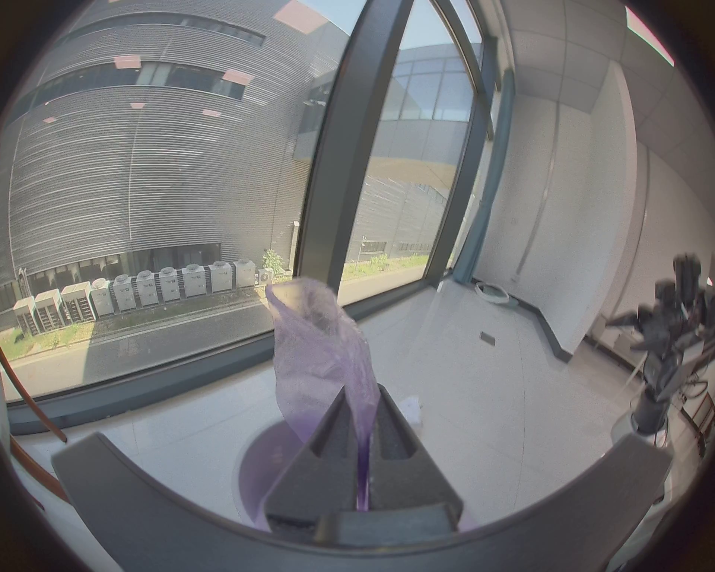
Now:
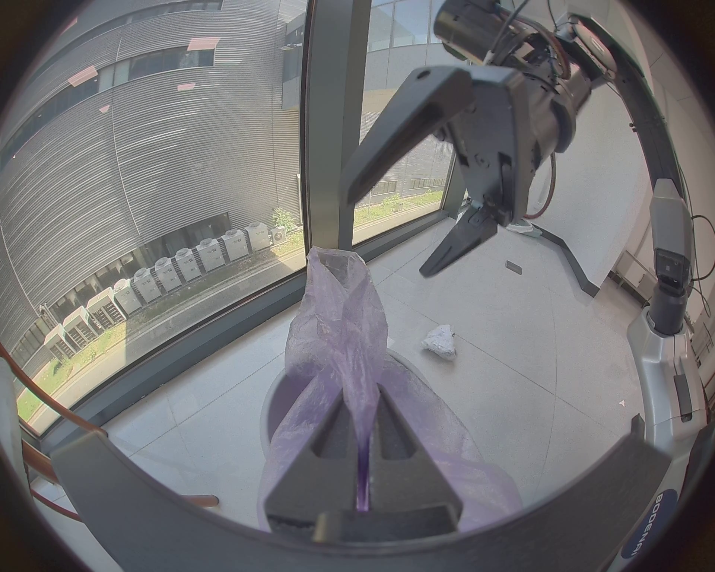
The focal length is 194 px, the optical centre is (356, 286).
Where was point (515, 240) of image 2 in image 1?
[491, 310]
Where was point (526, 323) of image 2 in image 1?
[494, 394]
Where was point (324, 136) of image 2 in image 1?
[328, 194]
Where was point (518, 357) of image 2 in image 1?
[483, 428]
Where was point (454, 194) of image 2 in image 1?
[437, 263]
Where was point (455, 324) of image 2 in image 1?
[425, 395]
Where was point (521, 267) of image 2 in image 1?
[494, 338]
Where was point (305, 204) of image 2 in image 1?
[296, 253]
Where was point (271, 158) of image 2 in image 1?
[274, 202]
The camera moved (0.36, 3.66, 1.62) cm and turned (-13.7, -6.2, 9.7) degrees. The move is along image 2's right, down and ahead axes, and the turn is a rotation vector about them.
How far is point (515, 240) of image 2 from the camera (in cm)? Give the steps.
Same point in image 1: (491, 310)
Lens distortion: too large to triangulate
Estimated depth ≈ 146.1 cm
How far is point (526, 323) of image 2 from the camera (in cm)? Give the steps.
Same point in image 1: (494, 394)
Lens distortion: too large to triangulate
Estimated depth ≈ 65.4 cm
